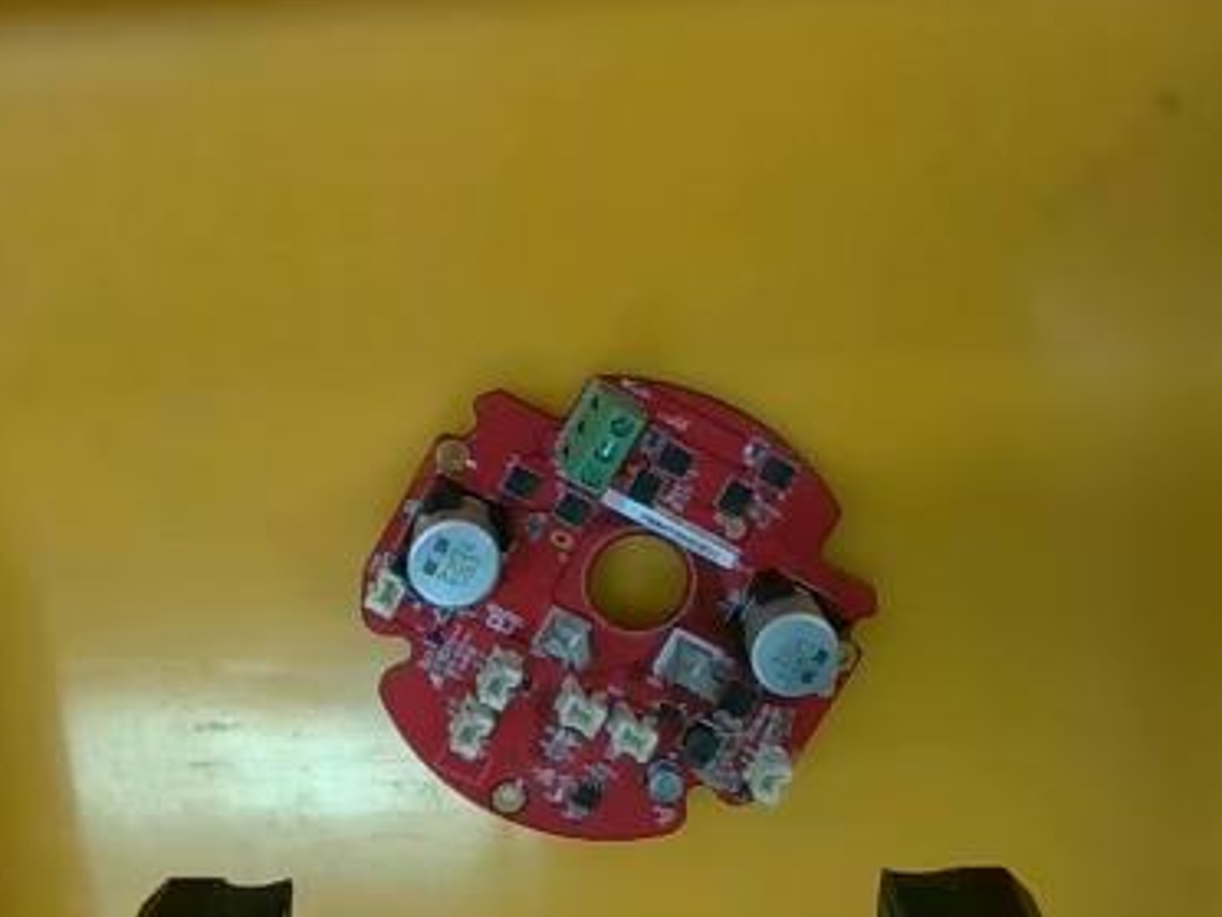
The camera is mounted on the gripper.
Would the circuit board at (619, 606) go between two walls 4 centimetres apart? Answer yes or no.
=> No
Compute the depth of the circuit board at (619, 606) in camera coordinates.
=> 24.3 centimetres
